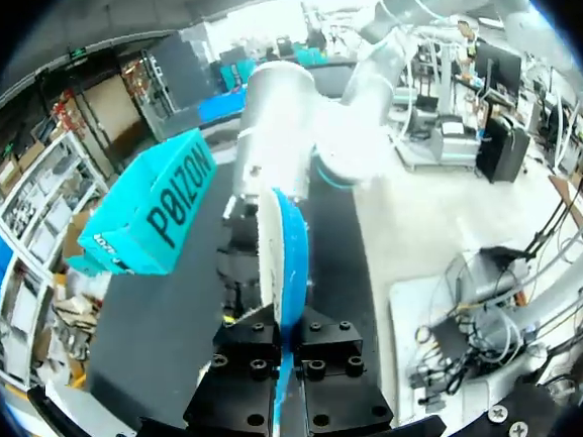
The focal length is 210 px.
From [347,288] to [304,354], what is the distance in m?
0.261

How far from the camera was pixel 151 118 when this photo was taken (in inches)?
117.85

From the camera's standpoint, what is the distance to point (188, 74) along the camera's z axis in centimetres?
126.3

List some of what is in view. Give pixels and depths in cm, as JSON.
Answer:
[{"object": "blue-edged insole", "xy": [289, 254], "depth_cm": 9.3}]

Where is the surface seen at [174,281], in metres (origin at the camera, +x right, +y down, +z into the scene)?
(-0.254, 0.133, 0.399)

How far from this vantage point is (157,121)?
3.129 metres

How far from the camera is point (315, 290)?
32.9 cm

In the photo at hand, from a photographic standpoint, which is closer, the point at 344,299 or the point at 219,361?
the point at 219,361

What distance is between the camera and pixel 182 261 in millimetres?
431

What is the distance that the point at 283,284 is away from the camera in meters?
0.093

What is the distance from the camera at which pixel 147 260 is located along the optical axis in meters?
0.374

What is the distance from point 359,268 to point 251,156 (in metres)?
0.245

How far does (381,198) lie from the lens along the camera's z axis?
1425mm

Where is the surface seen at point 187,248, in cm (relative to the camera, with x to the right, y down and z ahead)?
(-24.3, 6.8, 45.4)

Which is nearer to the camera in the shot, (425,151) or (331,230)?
(331,230)

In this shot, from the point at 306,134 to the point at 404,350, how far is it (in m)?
0.935

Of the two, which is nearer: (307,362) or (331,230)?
(307,362)

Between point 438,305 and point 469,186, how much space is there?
1.194 meters
